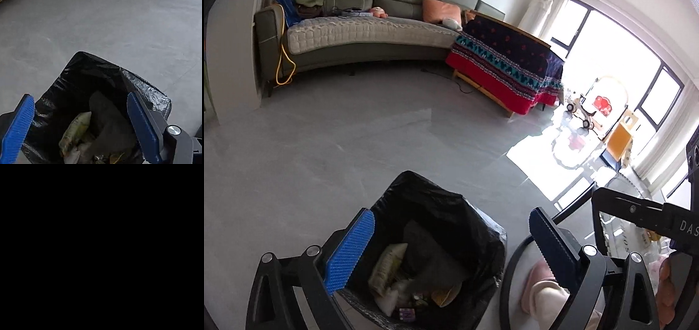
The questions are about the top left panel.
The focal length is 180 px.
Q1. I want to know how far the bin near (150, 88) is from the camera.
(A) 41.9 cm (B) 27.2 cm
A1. A

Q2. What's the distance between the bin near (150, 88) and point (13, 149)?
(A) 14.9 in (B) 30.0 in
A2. A

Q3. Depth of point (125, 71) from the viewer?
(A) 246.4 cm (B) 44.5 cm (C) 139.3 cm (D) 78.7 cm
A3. B

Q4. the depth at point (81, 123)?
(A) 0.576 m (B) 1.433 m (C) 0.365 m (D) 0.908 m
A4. A

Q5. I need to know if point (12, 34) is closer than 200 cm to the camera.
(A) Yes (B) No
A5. A

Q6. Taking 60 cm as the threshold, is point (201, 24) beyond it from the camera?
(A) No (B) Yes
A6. B

